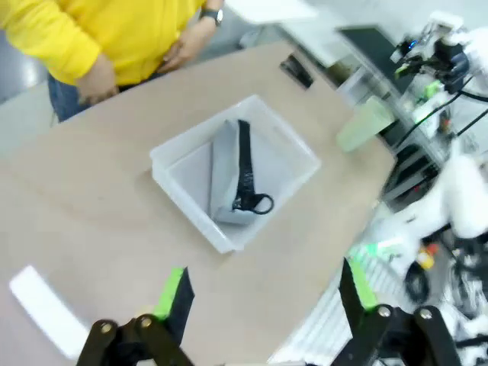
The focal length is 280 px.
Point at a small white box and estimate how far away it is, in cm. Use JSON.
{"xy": [285, 163], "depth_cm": 62.2}
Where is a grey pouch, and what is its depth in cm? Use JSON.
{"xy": [234, 200], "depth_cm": 44.8}
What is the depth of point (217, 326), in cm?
41.6
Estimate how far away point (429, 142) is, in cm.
149.7
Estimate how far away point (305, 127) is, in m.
0.726
